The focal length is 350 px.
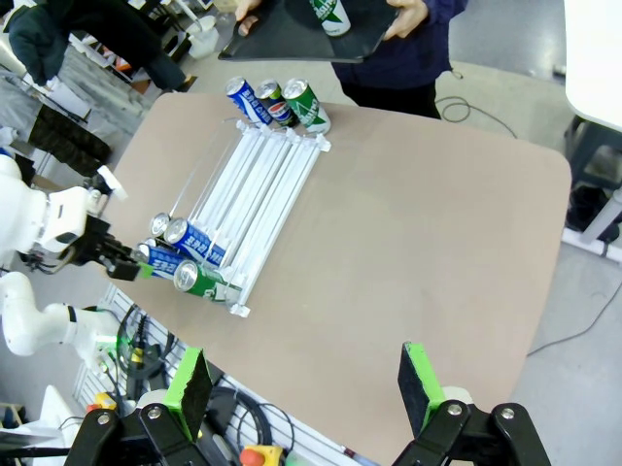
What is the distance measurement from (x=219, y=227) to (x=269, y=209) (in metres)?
0.124

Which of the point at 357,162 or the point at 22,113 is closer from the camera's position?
the point at 357,162

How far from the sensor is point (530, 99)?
145.4 centimetres

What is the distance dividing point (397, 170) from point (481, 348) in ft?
1.112

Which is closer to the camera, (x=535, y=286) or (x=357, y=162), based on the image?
(x=535, y=286)

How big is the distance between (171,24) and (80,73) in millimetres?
1441

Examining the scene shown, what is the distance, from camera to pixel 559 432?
0.991 m

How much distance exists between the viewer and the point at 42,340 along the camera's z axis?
0.721 m

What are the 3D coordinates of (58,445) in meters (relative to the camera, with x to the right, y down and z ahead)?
(-0.866, 0.692, 0.838)

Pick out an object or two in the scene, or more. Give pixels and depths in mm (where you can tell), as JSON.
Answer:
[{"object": "dark tray", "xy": [293, 40]}, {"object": "table", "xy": [418, 223], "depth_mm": 574}]

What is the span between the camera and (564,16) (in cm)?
148.2

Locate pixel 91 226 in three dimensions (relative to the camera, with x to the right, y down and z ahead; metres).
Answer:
(-0.308, -0.023, 0.429)

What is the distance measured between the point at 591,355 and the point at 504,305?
1.049 metres

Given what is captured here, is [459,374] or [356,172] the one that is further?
[356,172]

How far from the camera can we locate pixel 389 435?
1.582ft

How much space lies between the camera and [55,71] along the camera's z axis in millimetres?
1548

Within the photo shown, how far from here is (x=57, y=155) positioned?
212.2 cm

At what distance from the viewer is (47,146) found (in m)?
1.989
